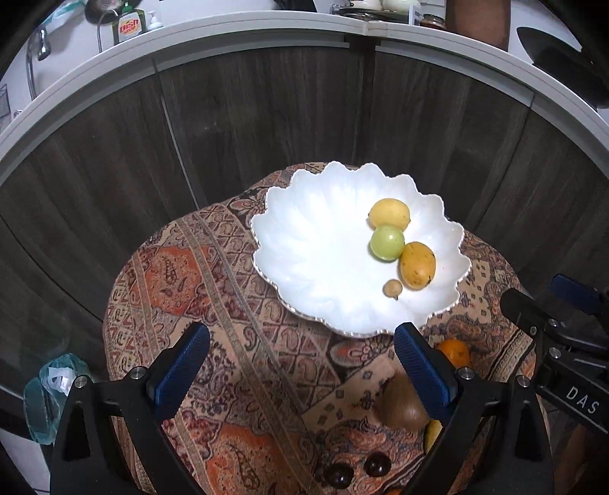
**Question:** Please tell me the depth of the surface at (x=386, y=360) as seen from the camera. (Unit: inches) Number only.
**Answer:** 9.4

**Question:** how far is the surface at (x=139, y=134) from the surface at (x=138, y=170) in real life
(Unit: inches) Number only.
**Answer:** 2.6

**Question:** ok so the surface at (x=169, y=305) and the surface at (x=391, y=186), which one is further away from the camera in this shot
**Answer:** surface at (x=391, y=186)

**Question:** Let me know the depth of the surface at (x=138, y=170). (Unit: inches) Number only.
**Answer:** 12.5

